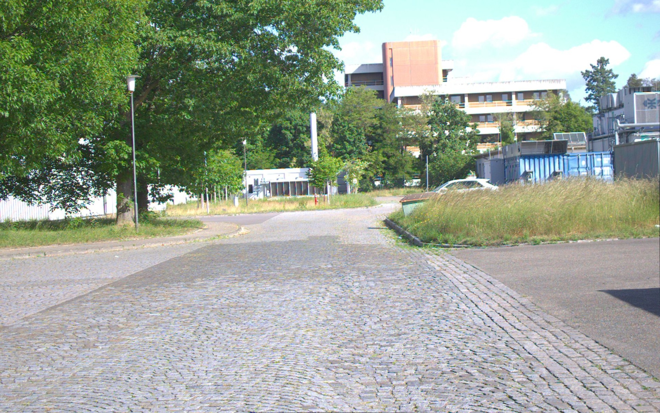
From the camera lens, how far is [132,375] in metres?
9.85

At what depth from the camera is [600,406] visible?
8.09 metres

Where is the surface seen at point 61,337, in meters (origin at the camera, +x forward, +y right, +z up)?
(12.51, -2.83, -1.43)

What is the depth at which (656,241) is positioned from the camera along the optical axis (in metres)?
25.9

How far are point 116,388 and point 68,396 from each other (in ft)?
1.32

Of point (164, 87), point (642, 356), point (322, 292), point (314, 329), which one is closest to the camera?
point (642, 356)

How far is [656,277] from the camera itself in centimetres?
1710

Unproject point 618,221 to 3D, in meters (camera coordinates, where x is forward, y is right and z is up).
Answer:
(27.67, 6.82, -0.44)

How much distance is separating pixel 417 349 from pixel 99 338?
3479 mm

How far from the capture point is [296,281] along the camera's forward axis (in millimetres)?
19202

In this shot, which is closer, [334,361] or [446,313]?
[334,361]

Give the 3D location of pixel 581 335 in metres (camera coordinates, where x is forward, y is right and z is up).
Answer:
(11.65, 2.51, -1.30)

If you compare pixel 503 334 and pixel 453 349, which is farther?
pixel 503 334

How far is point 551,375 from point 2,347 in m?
5.59

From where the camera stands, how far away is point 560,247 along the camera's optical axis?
25688 mm

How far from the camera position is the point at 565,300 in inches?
582

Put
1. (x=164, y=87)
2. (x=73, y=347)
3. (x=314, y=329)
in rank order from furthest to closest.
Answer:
(x=164, y=87), (x=314, y=329), (x=73, y=347)

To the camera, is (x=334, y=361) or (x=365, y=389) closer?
(x=365, y=389)

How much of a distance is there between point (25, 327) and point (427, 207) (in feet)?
99.5

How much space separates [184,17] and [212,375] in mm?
36708

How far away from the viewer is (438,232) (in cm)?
3095

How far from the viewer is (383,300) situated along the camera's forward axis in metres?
15.5

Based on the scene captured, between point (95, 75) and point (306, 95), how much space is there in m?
12.9
